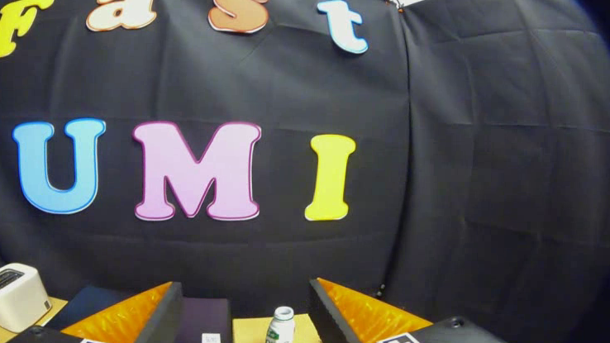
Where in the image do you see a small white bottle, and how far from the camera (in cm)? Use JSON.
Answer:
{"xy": [278, 335], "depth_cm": 44.2}

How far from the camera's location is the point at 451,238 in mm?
888

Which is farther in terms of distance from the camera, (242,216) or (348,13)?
(348,13)

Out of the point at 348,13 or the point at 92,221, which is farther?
the point at 348,13

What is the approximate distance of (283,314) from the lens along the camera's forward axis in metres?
0.456

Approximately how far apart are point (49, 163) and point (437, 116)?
1345 mm

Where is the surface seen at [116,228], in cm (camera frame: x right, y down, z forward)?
(-52.3, 19.1, 61.8)

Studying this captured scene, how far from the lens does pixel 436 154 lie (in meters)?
0.968

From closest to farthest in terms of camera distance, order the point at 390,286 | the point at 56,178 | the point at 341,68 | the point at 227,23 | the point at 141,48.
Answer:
the point at 56,178 → the point at 141,48 → the point at 227,23 → the point at 341,68 → the point at 390,286

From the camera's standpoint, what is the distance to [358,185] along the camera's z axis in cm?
94.2

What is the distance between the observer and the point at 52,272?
20.21 inches

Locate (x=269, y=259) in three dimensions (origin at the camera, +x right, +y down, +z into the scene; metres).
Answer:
(-0.102, 0.322, 0.816)

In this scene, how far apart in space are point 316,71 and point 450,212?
2.461 ft

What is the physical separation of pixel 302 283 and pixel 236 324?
0.305m

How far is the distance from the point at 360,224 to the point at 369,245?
0.119m

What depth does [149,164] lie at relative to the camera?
2.147ft

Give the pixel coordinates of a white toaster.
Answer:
(11, 296)

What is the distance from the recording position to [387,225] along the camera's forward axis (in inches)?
40.14

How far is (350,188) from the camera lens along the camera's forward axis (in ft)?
3.051
